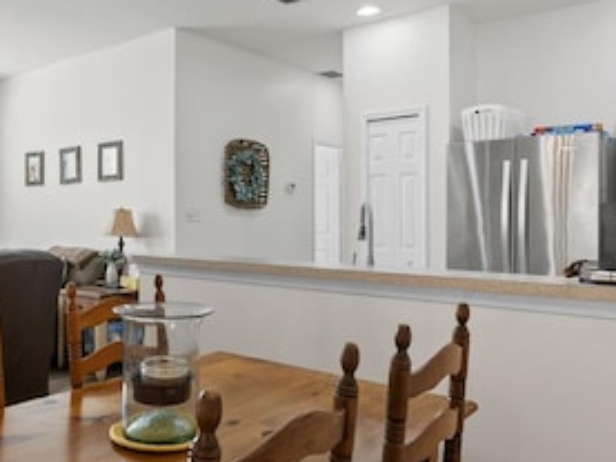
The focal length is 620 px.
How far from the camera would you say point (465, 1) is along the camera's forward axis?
4.73 m

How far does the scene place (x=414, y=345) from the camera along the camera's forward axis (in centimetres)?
248

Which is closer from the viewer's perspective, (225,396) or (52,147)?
(225,396)

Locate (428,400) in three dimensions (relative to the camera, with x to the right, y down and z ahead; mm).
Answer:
(320, 485, 1868)

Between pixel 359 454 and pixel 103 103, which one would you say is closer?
pixel 359 454

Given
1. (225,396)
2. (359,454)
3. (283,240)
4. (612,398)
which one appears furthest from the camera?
(283,240)

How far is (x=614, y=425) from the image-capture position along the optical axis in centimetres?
216

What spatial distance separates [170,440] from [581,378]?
1427 mm

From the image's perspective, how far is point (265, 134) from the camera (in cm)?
606

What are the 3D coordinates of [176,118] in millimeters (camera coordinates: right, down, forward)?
(-1110, -934, 5007)

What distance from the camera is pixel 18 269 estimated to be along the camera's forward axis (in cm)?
311

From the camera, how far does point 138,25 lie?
192 inches

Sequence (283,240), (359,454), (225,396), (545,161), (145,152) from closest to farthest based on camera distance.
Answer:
(359,454), (225,396), (545,161), (145,152), (283,240)

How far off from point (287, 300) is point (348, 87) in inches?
117

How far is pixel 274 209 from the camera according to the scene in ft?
20.1

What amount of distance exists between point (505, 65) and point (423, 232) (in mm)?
1467

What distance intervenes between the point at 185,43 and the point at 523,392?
12.9 feet

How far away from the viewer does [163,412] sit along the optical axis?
4.63 ft

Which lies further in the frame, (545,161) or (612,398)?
(545,161)

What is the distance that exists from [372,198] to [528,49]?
1.60m

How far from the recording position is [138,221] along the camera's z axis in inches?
206

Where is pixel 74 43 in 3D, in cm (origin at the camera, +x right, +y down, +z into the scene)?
(-211, -170, 525)

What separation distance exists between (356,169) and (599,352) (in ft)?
10.7
